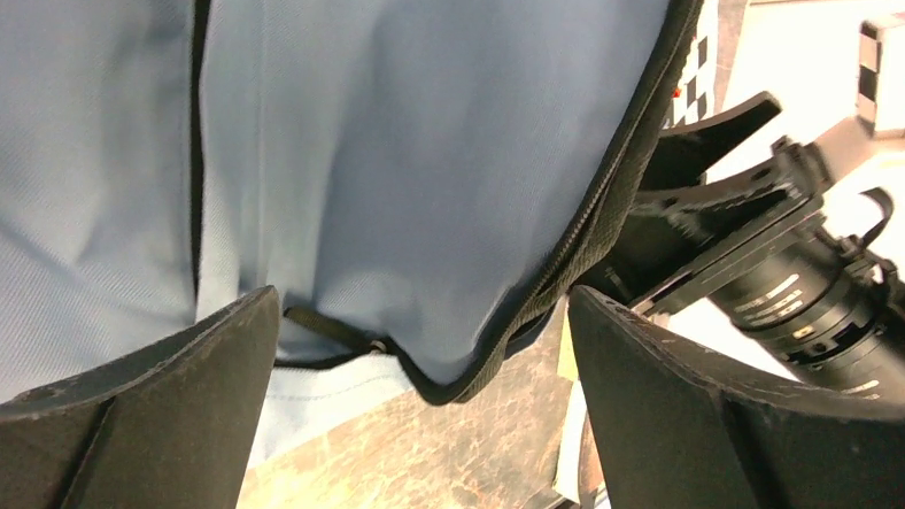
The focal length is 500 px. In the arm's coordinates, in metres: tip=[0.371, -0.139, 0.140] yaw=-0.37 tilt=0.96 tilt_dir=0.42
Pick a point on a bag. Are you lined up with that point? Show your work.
Bag: at (167, 69)
Going straight down, the gripper lands at: (237, 226)
Offset right in the image ~ -0.022 m
Offset up in the image ~ 0.070 m
Image right, in the arm's axes = (cos(yaw), sin(yaw)) = (cos(-0.37), sin(-0.37)) = (0.932, -0.362)
Image up, in the arm's axes = (-sin(yaw), cos(yaw)) = (0.362, 0.932)
Move = offset right * image right + offset up * image up = -0.022 * (0.932, -0.362) + 0.070 * (0.362, 0.932) = (0.005, 0.073) m
New position = tip + move = (0.371, -0.139) + (0.005, 0.073) = (0.376, -0.066) m
Distance to move = sqrt(0.005**2 + 0.073**2) = 0.073 m
Lined up (within 0.02 m)? 0.073 >= 0.02, so no
